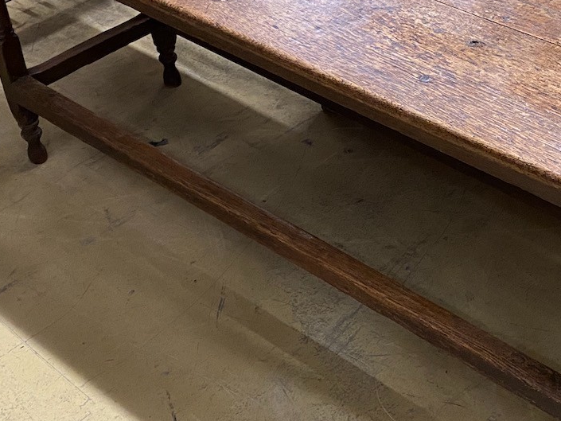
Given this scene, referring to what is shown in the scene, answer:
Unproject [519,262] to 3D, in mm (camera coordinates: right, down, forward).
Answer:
(552, 120, 2170)

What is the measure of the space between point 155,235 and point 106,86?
27.4 inches

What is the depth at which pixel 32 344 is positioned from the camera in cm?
212

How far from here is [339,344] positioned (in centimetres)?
203

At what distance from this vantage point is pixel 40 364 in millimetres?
2073

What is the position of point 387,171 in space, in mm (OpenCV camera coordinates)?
(279, -101, 2459)

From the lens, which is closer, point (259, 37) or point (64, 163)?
point (259, 37)

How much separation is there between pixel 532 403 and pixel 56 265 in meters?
1.17

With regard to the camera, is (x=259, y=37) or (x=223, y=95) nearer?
(x=259, y=37)

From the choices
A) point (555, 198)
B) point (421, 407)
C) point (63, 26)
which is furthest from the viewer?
point (63, 26)

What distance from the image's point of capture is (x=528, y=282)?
212 centimetres

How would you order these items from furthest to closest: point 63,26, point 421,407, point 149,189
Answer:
point 63,26, point 149,189, point 421,407

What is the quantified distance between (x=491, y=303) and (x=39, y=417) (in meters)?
0.96

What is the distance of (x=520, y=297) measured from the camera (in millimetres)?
2084

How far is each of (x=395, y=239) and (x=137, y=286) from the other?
1.97 ft

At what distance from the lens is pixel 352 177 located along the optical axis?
2450 mm

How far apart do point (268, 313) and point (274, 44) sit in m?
0.80

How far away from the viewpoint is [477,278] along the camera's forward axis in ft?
7.01

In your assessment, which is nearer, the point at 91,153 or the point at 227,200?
the point at 227,200

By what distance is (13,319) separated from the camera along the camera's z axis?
2.17 meters

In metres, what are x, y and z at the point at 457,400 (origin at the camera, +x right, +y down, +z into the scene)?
(0.36, 0.38, 1.90)

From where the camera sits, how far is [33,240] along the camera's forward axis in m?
2.36

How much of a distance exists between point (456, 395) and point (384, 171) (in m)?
0.73
